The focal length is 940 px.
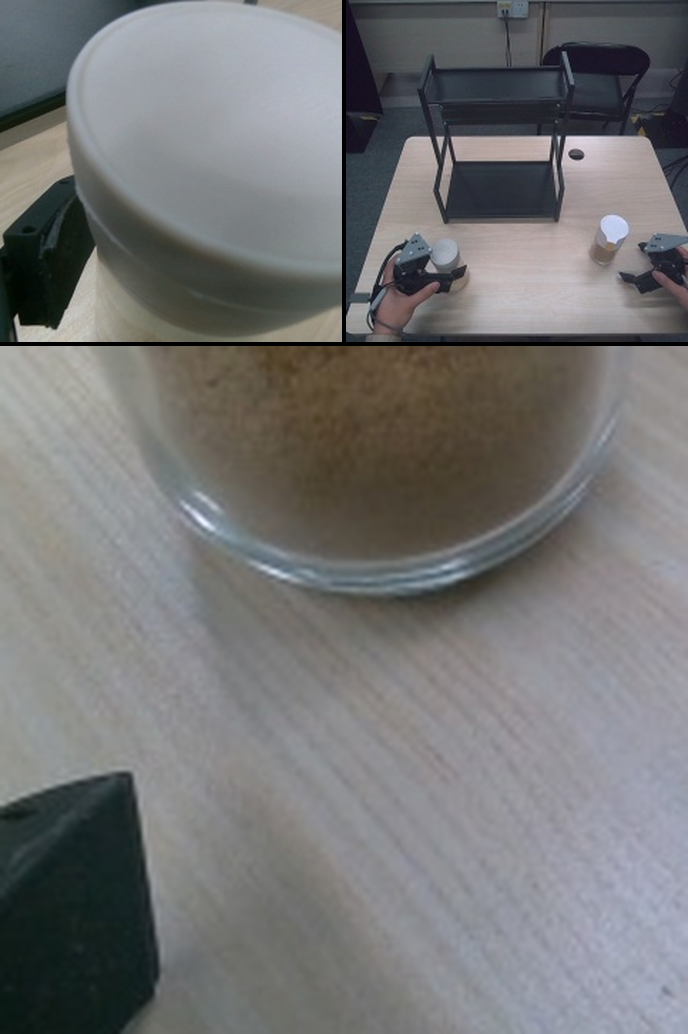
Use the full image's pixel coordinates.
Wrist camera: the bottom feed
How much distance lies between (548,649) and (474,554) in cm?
1.1

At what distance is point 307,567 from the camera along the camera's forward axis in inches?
3.09

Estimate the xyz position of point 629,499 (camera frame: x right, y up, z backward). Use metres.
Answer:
(0.027, 0.018, -0.086)

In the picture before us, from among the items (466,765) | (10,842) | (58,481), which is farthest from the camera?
(58,481)

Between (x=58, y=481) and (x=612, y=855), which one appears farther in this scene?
(x=58, y=481)

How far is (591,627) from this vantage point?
0.080 metres

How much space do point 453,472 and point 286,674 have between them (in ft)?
0.076

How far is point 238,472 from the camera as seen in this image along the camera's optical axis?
0.240ft

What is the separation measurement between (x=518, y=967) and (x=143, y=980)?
26mm

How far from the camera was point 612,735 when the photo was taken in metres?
0.074

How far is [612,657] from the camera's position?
0.255ft

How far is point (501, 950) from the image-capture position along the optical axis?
0.067 meters

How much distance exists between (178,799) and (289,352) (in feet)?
0.114

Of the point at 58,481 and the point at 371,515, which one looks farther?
the point at 58,481

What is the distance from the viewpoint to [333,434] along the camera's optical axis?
0.222 ft

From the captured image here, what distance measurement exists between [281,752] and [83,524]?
0.032 meters

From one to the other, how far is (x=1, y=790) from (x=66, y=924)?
29mm

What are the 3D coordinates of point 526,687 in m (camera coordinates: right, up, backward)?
(0.015, 0.000, -0.078)

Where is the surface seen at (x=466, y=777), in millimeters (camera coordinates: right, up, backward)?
(10, -7, -74)

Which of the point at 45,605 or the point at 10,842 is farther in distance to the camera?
the point at 45,605

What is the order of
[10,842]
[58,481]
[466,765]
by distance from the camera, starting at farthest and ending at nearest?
[58,481] > [466,765] > [10,842]

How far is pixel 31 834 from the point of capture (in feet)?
0.177

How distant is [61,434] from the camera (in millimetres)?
101
